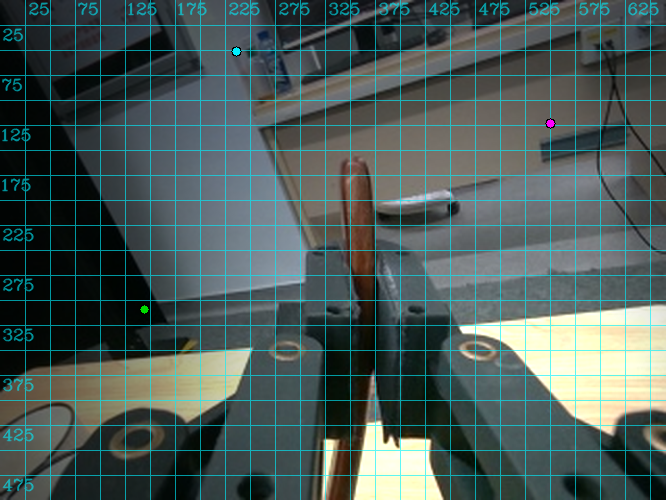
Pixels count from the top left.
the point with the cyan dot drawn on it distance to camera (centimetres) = 138
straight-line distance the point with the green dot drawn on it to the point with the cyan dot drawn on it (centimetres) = 97
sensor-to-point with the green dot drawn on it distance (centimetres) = 166
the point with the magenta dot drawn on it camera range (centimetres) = 125
